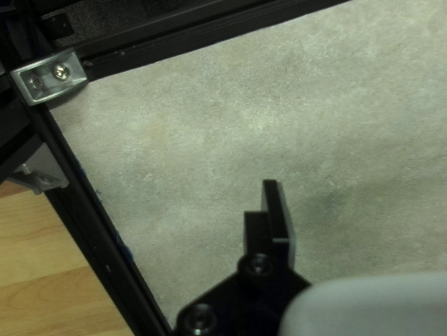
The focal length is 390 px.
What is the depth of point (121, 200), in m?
0.261
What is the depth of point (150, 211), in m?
0.266
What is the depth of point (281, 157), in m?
0.247
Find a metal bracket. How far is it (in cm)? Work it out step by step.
Pixel: (49, 78)
Endpoints: (19, 90), (81, 64)
Span in pixels = sqrt((81 - 19)**2 + (90 - 64)**2) = 67 px
Actual span ~ 3.4 cm
Distance from the camera = focal length * actual span / span in pixels = 390 * 3.4 / 67 = 19.8 cm
